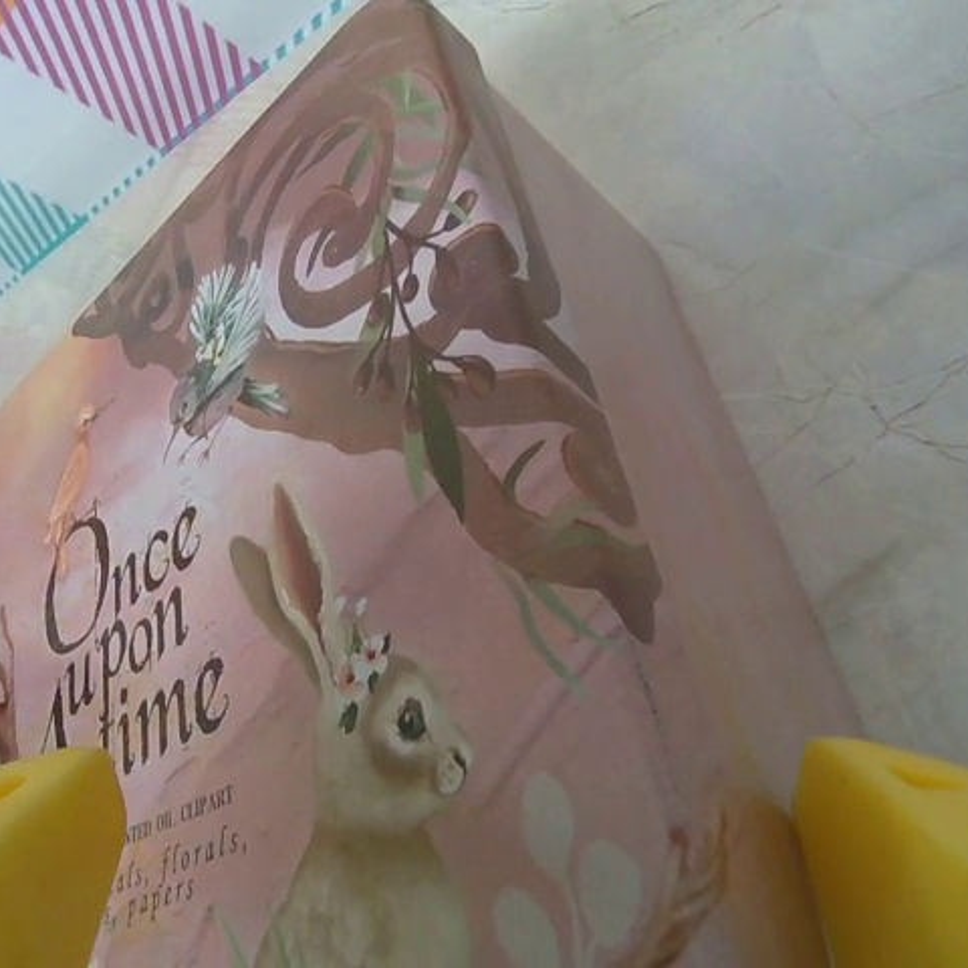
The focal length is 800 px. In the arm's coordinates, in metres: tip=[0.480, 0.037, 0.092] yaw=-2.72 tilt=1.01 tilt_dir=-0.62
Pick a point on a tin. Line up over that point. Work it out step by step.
Tin: pixel (408, 606)
Spot straight below the gripper: (453, 785)
Error right in the image ≈ 0.000 m
Error up in the image ≈ 0.020 m
Image right, in the arm's axes = (cos(yaw), sin(yaw)) = (cos(-2.72), sin(-2.72)) = (-0.912, -0.409)
Image up, in the arm's axes = (-sin(yaw), cos(yaw)) = (0.409, -0.912)
Move = error right × image right + error up × image up = 0.000 × (-0.912, -0.409) + 0.020 × (0.409, -0.912) = (0.008, -0.018) m
Goal = tip + move = (0.480, 0.037) + (0.008, -0.018) = (0.488, 0.019) m
Distance to move = √(0.008² + (-0.018)²) = 0.01970 m
Lined up before moving (within 0.02 m)? 0.01970 < 0.02, so yes
